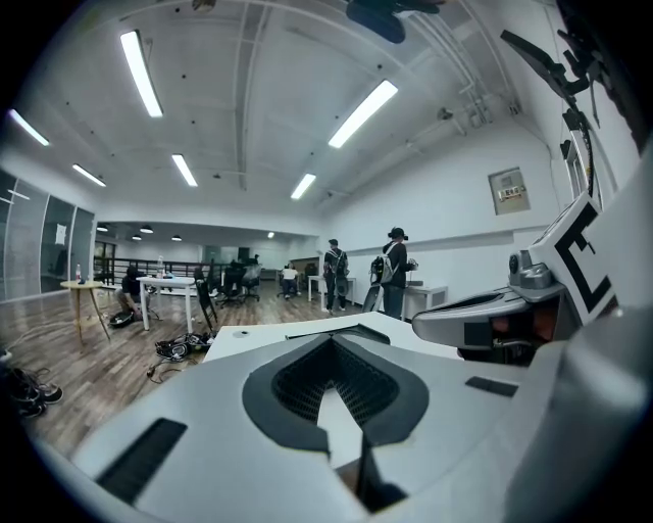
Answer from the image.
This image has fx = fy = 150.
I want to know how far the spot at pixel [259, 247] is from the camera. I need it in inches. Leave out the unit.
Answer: 187
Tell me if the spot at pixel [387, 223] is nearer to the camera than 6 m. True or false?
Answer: True.
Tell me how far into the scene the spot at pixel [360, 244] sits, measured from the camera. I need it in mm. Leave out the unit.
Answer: 3555
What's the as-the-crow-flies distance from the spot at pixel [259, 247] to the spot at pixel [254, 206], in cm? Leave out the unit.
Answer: 135
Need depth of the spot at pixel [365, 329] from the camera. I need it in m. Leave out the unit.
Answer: 0.44
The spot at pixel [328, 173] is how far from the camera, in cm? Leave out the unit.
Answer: 332
